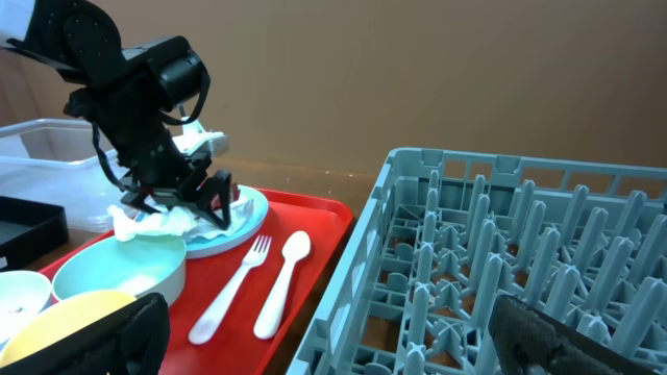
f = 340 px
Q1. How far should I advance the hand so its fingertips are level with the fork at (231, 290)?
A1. 202 mm

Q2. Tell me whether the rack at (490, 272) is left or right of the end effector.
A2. right

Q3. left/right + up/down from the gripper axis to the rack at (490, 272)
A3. 133 mm to the right, 112 mm down

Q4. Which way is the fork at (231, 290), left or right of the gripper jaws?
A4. left

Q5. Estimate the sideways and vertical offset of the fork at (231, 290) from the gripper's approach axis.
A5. 104 mm to the left, 173 mm down

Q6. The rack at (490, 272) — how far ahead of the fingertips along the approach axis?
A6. 156 mm

